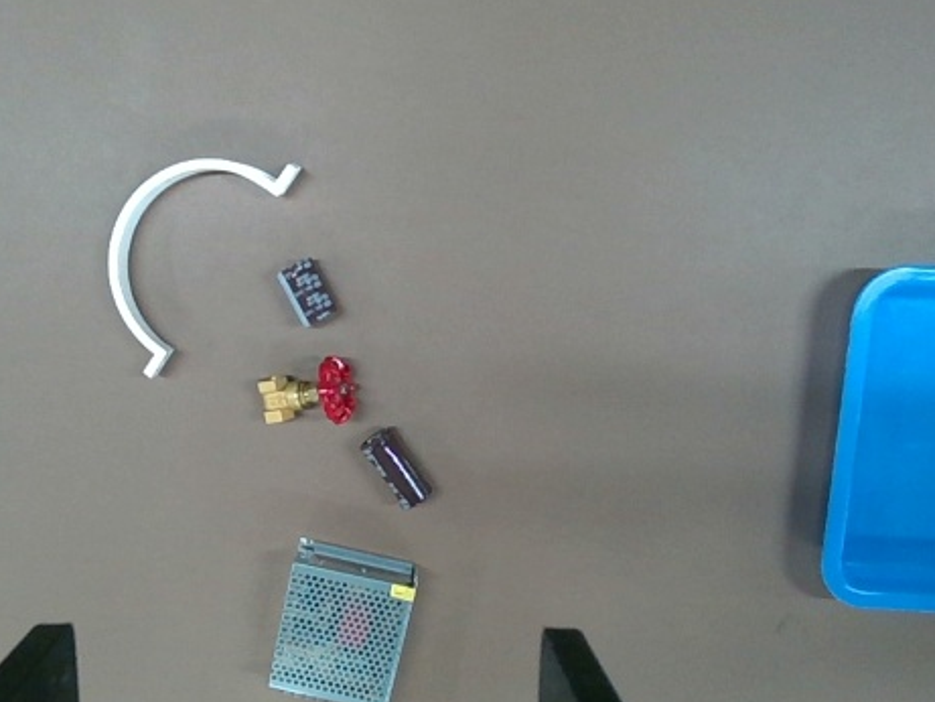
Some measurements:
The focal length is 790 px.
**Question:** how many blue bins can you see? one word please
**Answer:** one

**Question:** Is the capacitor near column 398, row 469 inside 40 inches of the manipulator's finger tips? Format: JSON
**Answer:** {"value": true}

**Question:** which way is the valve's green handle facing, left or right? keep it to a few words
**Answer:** right, but the handle's red

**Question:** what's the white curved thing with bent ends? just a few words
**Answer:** a c-shaped clip or bracket

